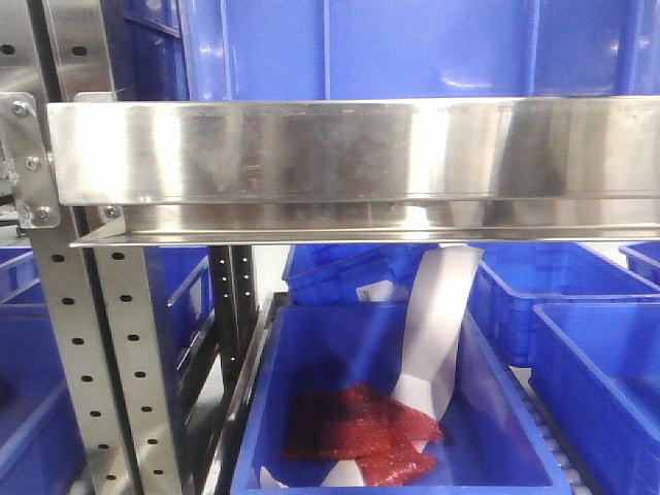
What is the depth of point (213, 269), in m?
1.283
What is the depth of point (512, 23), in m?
0.341
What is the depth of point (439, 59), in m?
0.346
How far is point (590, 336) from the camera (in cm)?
98.5
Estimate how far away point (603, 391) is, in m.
0.738
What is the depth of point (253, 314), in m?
1.331
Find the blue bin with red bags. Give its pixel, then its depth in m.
(292, 351), 0.983 m
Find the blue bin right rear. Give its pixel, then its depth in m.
(508, 278), 1.429 m
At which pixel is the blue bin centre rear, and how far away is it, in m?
(326, 272), 1.001 m
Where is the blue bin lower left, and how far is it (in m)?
(35, 403), 0.993 m
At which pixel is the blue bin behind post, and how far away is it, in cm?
(185, 304), 111.1 cm
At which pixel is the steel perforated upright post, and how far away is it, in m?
(134, 323), 0.553 m
